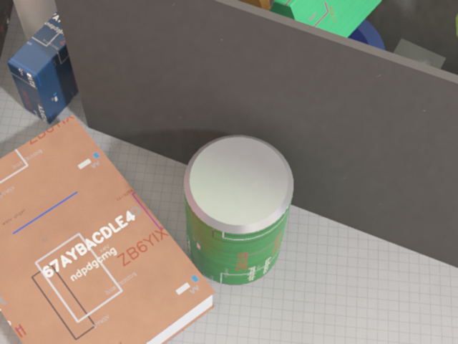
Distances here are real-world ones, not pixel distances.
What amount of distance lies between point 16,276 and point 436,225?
308mm

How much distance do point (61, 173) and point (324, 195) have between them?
0.669 ft

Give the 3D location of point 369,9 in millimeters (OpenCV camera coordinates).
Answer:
(111, -128, 612)

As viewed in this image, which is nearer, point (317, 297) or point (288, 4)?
point (288, 4)

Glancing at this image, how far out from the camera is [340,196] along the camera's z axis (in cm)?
58.8

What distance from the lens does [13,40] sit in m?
0.70

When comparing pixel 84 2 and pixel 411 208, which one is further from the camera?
pixel 411 208

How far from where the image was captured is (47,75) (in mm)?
616

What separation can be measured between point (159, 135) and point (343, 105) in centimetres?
18.6

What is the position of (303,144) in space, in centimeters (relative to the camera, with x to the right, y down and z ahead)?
(5.2, -1.9, 54.6)

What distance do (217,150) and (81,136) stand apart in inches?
5.61

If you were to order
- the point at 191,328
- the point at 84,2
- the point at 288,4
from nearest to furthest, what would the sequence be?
the point at 84,2
the point at 288,4
the point at 191,328

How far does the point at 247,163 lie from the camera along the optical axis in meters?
0.53

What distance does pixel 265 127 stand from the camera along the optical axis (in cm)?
54.7

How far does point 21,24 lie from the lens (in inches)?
27.09

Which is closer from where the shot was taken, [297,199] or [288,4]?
[288,4]

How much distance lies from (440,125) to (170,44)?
0.18 meters

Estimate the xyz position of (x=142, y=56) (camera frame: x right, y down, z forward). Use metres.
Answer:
(-0.059, -0.079, 0.533)

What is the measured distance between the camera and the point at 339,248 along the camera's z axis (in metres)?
0.62

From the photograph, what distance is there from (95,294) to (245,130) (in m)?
0.16

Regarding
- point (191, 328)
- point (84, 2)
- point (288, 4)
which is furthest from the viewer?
point (191, 328)

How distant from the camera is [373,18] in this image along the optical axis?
2.364ft

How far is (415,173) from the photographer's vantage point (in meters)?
0.52
